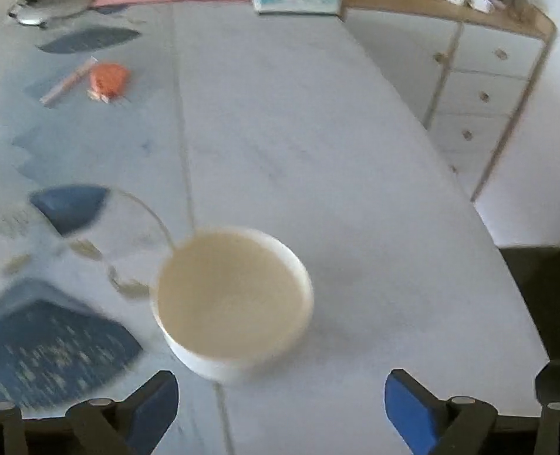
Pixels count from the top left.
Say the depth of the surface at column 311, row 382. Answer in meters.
roughly 0.326 m
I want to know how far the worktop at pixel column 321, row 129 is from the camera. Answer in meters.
roughly 0.544 m
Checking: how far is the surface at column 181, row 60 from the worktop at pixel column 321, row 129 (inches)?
roughly 10.5 in
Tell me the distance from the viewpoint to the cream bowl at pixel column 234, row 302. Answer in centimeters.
roughly 35.7 cm
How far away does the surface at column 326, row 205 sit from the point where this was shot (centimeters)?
roughly 45.4 cm
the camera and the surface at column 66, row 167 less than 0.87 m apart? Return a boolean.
true
